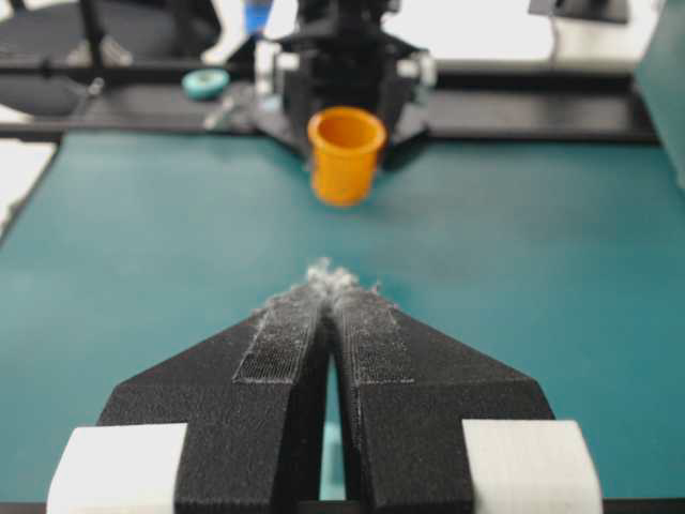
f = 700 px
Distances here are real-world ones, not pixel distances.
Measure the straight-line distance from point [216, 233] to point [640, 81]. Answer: Roughly 39.7 centimeters.
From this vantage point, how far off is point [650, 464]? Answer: Roughly 32.8 centimeters.
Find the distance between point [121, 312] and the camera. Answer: Roughly 40.9 centimeters.
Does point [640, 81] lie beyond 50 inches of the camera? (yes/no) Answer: No.
